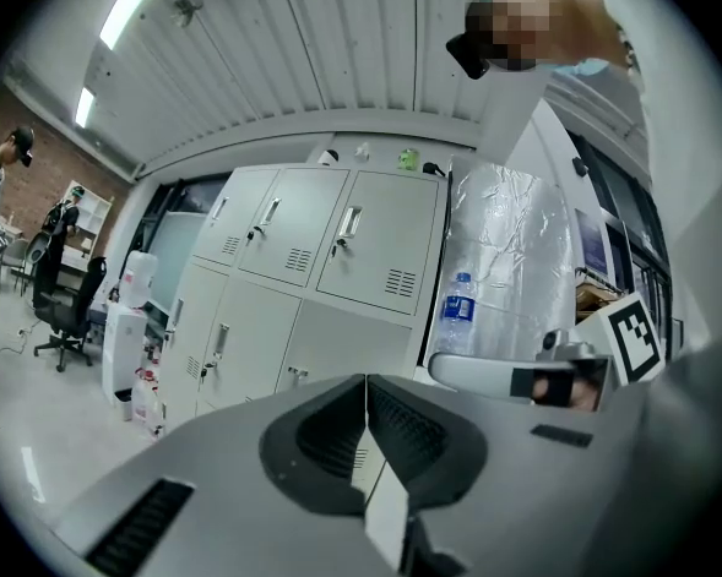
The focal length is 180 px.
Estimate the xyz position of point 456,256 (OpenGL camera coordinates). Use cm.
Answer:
(24.6, 8.2, -44.3)

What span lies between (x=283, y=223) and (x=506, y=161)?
4.965ft

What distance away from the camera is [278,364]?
0.441 metres

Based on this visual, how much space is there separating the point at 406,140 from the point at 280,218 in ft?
3.935

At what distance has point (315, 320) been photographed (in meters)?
0.457

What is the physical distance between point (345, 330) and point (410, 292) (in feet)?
0.601

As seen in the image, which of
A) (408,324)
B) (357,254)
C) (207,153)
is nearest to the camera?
(408,324)

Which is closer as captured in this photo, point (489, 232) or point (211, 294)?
point (489, 232)

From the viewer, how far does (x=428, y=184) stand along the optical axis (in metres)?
0.507

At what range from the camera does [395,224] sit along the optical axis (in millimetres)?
490

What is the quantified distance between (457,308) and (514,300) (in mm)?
191

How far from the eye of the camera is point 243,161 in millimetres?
1569

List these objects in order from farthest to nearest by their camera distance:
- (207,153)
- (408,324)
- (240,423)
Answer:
(207,153), (408,324), (240,423)

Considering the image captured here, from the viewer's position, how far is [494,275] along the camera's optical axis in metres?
0.415

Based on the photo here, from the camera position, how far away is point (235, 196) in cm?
61.9

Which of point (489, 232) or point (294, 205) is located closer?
point (489, 232)

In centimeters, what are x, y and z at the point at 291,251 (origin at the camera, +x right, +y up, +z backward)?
(-20.5, 10.8, -51.7)

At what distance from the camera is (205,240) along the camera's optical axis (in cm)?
59.2

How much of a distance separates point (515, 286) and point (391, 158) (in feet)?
3.702

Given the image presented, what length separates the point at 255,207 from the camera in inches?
22.94

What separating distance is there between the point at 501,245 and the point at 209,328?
0.912 metres

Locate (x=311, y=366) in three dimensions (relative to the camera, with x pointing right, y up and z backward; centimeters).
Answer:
(-12.1, -19.5, -43.0)

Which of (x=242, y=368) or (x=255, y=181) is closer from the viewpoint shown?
(x=242, y=368)
